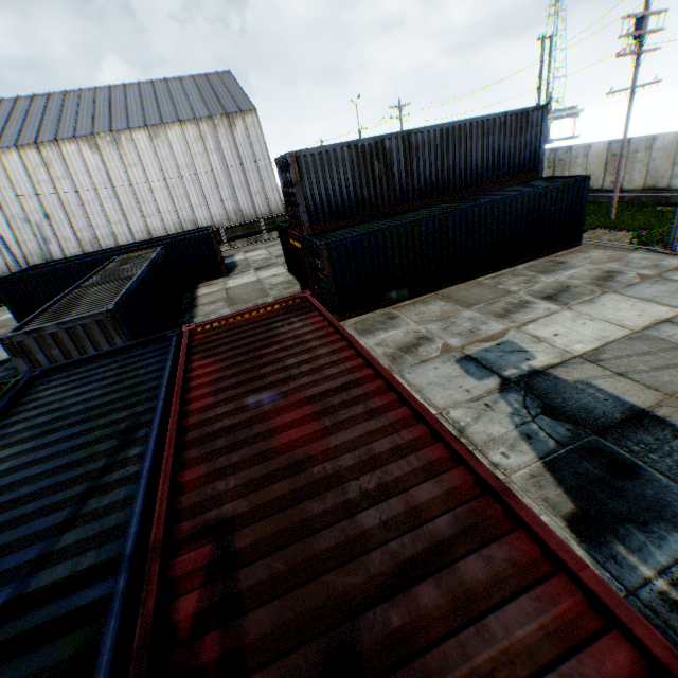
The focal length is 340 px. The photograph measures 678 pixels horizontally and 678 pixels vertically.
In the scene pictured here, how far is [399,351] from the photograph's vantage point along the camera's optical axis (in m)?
10.2

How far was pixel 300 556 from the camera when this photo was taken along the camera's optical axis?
234cm

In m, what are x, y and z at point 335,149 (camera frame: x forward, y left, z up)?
(12.98, 0.14, 7.24)

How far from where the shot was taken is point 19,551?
2797mm

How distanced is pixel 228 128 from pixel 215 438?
3673 centimetres

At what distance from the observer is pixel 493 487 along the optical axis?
95.5 inches

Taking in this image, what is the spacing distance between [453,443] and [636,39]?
22.6 metres

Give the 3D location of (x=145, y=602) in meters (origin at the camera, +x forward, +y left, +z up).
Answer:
(2.15, 1.23, -1.67)

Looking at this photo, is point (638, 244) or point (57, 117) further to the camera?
point (57, 117)

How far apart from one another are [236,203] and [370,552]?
3612 cm

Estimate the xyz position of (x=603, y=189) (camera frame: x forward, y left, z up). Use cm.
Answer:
(2216, -1727, 980)

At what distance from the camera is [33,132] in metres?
29.7

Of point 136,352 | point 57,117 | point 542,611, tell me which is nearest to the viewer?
point 542,611

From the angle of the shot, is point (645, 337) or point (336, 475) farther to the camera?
point (645, 337)

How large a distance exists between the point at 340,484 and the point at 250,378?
89.5 inches

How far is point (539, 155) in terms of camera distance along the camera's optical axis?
631 inches

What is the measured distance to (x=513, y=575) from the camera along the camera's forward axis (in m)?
2.03

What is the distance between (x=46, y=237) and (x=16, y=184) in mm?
4509

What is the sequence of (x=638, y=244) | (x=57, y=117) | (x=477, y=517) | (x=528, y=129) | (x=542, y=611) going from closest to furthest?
(x=542, y=611) < (x=477, y=517) < (x=638, y=244) < (x=528, y=129) < (x=57, y=117)

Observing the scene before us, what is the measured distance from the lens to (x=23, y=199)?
1133 inches

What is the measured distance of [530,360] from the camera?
863 cm

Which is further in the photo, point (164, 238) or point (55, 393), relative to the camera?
point (164, 238)

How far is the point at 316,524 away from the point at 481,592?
3.79 feet
